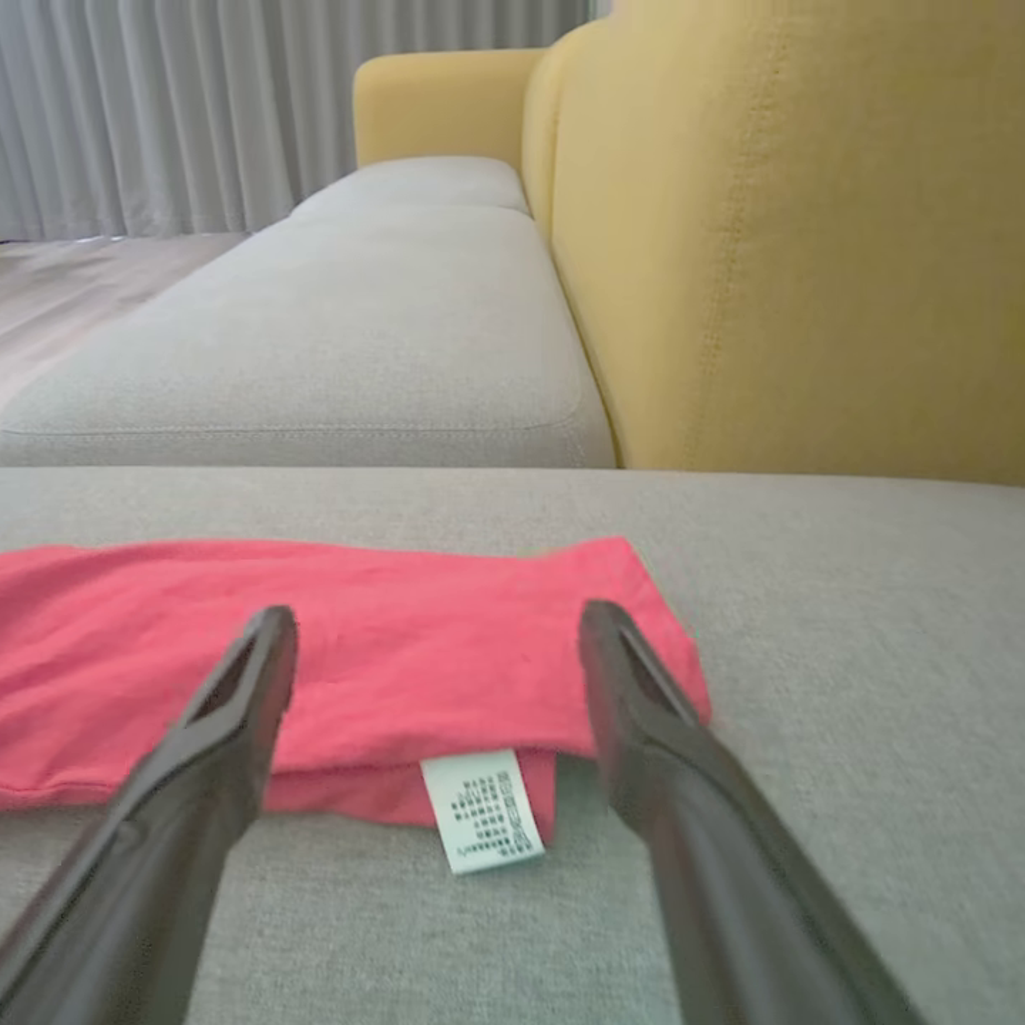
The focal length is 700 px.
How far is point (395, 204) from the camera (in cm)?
144.8
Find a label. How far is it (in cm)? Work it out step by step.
Location: (484, 810)
Edges: (466, 754), (499, 868)
Span in pixels = sqrt((499 - 466)^2 + (868 - 754)^2) = 119 px
Real span ≈ 3.0 cm
Depth = focal length * real span / span in pixels = 700 * 3.0 / 119 = 17.6 cm
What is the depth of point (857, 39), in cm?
36.1
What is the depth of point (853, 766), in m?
0.210
